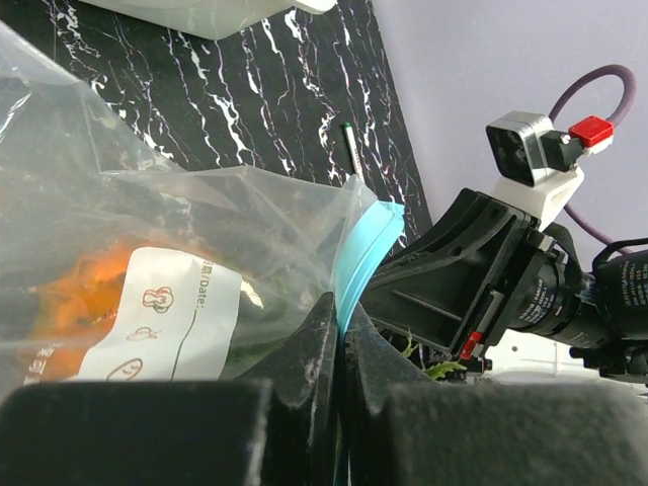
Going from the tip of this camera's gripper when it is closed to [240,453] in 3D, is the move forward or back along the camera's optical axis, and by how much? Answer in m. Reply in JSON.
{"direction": "back", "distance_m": 0.115}

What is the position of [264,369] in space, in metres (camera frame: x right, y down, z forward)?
(-0.011, 0.024, 0.083)

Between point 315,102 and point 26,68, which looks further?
point 315,102

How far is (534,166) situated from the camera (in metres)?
0.26

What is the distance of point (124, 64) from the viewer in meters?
0.40

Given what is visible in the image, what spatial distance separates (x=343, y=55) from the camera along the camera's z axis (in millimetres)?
663

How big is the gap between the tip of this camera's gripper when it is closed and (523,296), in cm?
16.2

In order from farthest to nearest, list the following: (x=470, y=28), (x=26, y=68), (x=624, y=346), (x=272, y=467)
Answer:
1. (x=470, y=28)
2. (x=26, y=68)
3. (x=624, y=346)
4. (x=272, y=467)

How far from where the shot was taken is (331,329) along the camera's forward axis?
0.349ft

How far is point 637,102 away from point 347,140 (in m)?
0.43

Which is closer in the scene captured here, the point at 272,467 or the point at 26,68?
the point at 272,467

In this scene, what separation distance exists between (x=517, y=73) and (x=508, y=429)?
0.78 m

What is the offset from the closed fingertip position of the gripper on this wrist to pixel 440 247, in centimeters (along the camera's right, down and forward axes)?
(7.1, -1.7, 13.6)

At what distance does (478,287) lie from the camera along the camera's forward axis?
263mm

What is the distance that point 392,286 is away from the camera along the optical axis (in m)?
0.27

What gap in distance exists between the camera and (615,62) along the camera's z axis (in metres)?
0.61

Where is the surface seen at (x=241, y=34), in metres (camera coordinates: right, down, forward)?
(-0.094, -0.239, 0.508)

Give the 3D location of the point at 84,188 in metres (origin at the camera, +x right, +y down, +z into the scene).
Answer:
(-0.180, -0.041, 0.338)

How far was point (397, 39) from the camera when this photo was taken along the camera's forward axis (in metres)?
0.79

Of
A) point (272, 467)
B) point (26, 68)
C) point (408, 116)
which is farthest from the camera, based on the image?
point (408, 116)

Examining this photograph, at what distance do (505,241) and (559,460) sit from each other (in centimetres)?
24.4

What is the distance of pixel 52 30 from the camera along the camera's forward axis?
0.35 m

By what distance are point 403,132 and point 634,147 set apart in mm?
360

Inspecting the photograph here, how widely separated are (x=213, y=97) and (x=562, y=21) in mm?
536

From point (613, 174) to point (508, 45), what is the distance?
26.4 centimetres

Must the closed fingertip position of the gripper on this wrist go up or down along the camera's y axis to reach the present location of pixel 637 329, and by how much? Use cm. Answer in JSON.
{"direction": "down", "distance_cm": 3.4}

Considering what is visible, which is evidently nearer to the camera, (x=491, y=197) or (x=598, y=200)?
(x=491, y=197)
